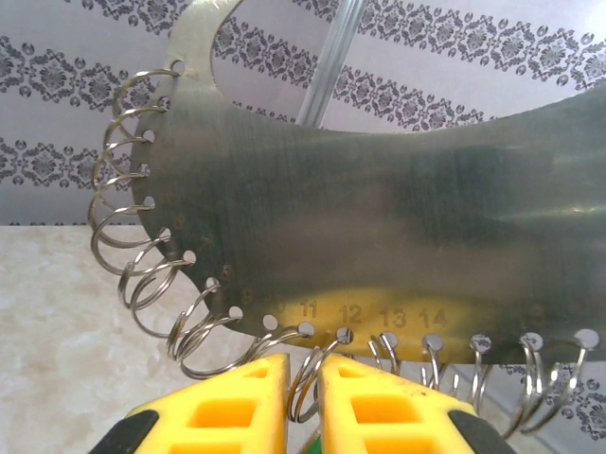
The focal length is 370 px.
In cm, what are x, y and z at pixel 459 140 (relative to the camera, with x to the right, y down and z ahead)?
(3.4, -2.0, 8.0)

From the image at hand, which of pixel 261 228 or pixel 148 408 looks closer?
pixel 148 408

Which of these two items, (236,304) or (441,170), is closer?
(441,170)

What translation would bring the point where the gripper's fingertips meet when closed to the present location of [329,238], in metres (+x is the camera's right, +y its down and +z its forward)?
(0.006, -0.033, 0.001)

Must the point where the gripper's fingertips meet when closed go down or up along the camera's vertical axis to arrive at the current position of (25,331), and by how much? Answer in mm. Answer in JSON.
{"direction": "down", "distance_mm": 67}

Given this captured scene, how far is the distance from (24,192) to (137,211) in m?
0.598

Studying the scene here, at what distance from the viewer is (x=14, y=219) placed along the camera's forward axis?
0.573 metres

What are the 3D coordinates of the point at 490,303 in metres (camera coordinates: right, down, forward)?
(0.042, 0.016, 0.084)

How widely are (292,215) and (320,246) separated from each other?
11 mm

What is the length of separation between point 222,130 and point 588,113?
8.0 centimetres

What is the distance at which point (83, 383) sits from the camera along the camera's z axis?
0.348m

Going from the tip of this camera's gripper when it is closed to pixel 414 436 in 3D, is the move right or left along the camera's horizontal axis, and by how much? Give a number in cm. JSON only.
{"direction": "right", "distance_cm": 1.7}

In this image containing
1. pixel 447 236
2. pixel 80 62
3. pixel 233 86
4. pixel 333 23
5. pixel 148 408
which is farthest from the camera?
pixel 333 23

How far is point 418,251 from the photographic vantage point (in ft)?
0.290

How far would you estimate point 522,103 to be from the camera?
55.6 cm

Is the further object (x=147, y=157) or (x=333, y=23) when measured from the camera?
(x=333, y=23)

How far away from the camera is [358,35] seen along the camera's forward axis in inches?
29.88

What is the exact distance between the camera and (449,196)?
8.3 centimetres

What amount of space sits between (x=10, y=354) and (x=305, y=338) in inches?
15.04

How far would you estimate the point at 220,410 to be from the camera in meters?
0.072

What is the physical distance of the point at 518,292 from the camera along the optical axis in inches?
3.17

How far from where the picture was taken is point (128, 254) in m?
0.557

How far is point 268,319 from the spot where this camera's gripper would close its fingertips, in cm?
1.7

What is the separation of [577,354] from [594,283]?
16 mm

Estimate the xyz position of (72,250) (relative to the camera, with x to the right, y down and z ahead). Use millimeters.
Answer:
(-324, 27, 518)

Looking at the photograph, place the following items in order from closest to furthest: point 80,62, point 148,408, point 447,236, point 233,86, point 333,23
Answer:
1. point 148,408
2. point 447,236
3. point 80,62
4. point 233,86
5. point 333,23

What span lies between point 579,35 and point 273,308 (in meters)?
0.631
